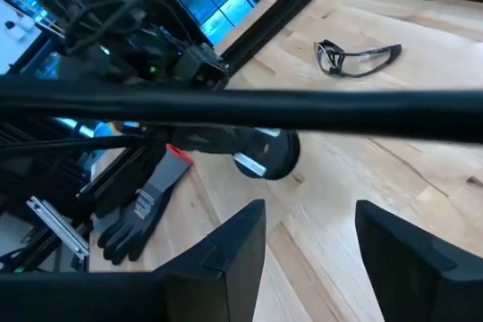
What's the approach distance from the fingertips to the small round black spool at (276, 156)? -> Something like 182 mm.
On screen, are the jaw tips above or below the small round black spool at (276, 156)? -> In the picture, the jaw tips are below the small round black spool at (276, 156).
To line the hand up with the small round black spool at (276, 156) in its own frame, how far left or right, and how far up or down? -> Move the gripper 20 mm left and 43 mm down.
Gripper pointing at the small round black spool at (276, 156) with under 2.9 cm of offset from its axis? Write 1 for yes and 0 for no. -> 0
